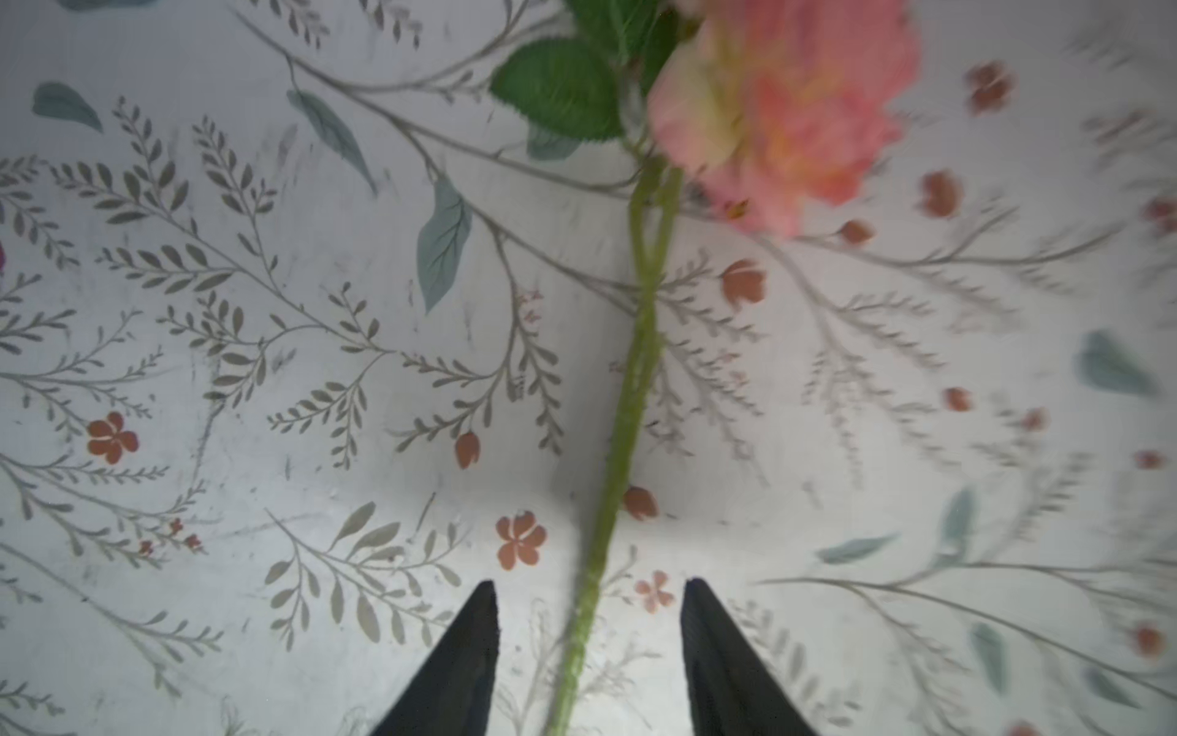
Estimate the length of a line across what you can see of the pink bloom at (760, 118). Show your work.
Actual span ≈ 6.1 cm
Opposite edges: (649, 118), (891, 118)
Span in the image = 891 - 649 = 242 px
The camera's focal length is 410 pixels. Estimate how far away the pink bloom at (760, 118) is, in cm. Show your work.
Depth = focal length × actual span / span in the image = 410 × 6.1 / 242 = 10.3 cm
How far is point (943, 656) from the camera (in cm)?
13.3
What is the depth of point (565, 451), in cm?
13.1
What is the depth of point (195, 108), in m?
0.130
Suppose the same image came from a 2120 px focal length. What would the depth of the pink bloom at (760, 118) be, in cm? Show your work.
Depth = focal length × actual span / span in the image = 2120 × 6.1 / 242 = 53.4 cm
